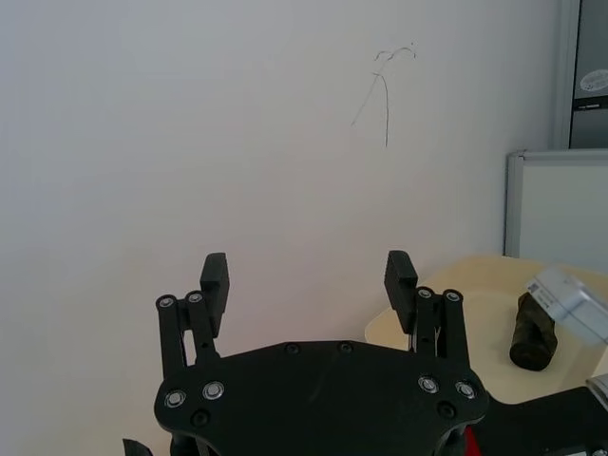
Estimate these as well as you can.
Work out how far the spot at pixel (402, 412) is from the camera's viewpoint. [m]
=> 0.094 m.
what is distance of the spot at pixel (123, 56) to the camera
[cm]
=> Estimated at 34.4 cm.
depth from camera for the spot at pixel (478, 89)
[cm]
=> Its depth is about 72.6 cm.
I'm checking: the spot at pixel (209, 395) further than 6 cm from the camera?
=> Yes.
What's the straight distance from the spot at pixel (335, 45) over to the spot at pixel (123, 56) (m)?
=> It comes to 0.273 m.
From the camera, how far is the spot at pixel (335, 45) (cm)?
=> It's about 49.7 cm away.
